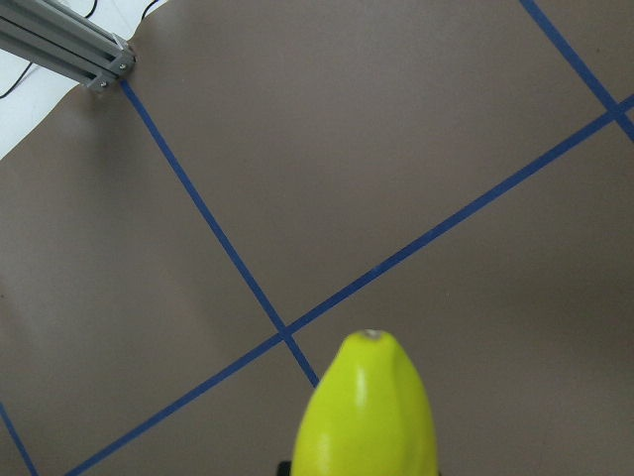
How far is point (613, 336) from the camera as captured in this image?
1.388ft

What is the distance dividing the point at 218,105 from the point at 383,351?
0.44 m

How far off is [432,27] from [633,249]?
0.942ft

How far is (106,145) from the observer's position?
564mm

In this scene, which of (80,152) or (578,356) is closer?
(578,356)

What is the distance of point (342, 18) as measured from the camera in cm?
48.7

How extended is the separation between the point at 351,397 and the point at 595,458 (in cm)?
41.7

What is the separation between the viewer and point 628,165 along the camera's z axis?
16.50 inches

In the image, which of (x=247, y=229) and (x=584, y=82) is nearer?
(x=584, y=82)

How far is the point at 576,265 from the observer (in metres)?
0.43

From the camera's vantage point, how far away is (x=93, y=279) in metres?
0.57

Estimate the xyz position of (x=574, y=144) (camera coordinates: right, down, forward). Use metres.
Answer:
(0.243, -0.087, 0.431)

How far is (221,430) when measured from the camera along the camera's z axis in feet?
1.73

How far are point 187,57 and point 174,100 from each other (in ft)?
0.17

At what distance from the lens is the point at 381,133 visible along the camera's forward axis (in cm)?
47.7

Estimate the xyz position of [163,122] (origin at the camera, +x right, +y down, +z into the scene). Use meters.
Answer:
(-0.182, -0.136, 0.544)

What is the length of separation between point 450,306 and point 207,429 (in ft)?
1.02

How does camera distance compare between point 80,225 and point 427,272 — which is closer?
point 427,272

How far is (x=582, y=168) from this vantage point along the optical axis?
1.407ft

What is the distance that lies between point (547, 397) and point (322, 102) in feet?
1.22

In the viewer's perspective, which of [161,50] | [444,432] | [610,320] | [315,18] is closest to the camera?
[610,320]

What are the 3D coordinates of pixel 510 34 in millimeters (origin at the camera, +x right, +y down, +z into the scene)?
(189, -197, 445)

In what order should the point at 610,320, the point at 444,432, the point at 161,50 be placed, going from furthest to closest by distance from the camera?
the point at 161,50 → the point at 444,432 → the point at 610,320
